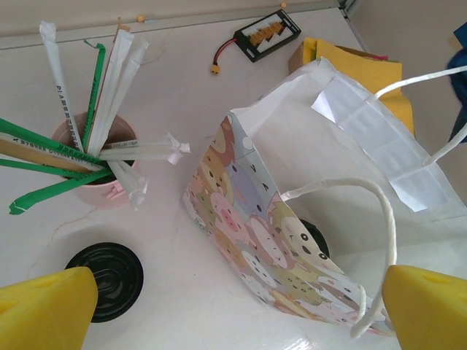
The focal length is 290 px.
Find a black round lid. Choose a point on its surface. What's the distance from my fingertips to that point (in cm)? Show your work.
Where the fingertips would meet: pixel (238, 281), depth ≈ 9.4 cm
Black round lid: pixel (115, 266), depth ≈ 36.2 cm
Ahead = object depth − fingertip depth = 36.2 − 9.4 = 26.8 cm
Right of the fingertips ≈ -15.2 cm
Down from the fingertips ≈ 8.2 cm
Total distance = √(ahead² + right² + down²) = √(26.8² + (-15.2)² + 8.2²) = 31.9 cm
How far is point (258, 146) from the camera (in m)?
0.398
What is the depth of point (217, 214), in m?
0.310
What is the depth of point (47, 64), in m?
0.445
